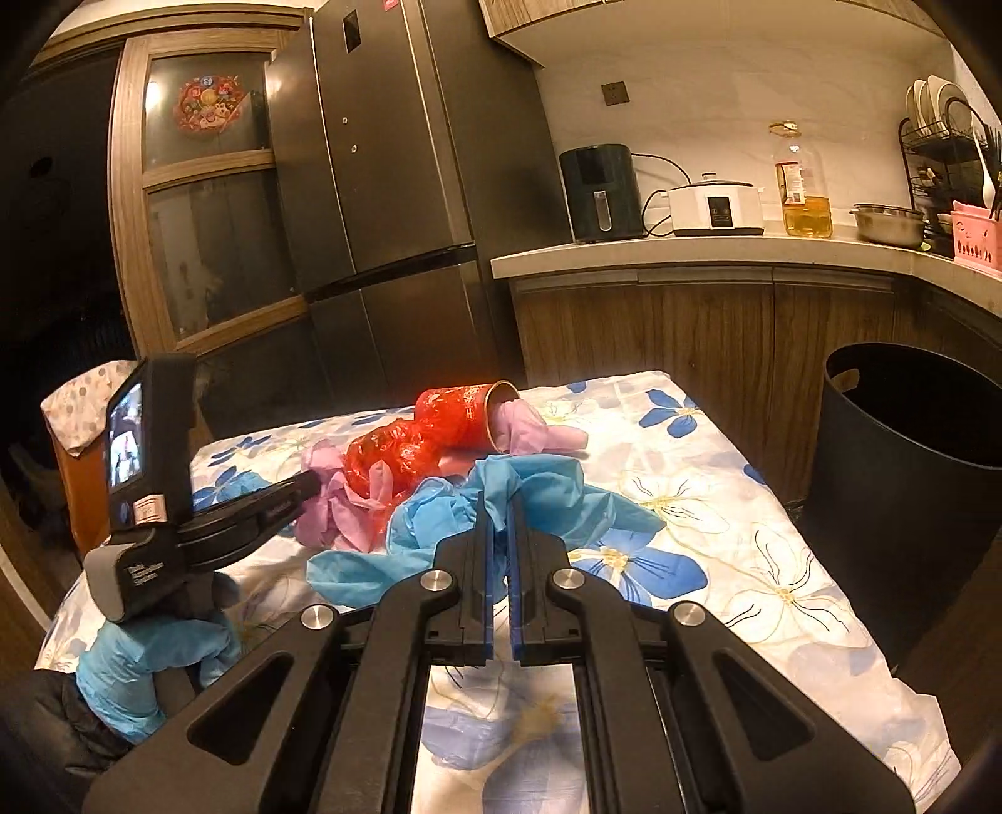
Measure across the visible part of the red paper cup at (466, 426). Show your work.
Real size ≈ 5.0 cm
Edges: (466, 386), (466, 449)
Apparent size = 449 - 386 = 63 px
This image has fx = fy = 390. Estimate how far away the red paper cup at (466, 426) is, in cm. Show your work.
Distance = focal length × real size / apparent size = 390 × 5.0 / 63 = 31.0 cm
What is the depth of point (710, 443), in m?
0.31
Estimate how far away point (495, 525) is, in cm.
11.1
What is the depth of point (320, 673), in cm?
5.4
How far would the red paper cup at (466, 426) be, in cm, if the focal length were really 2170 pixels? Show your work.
Distance = focal length × real size / apparent size = 2170 × 5.0 / 63 = 172.2 cm
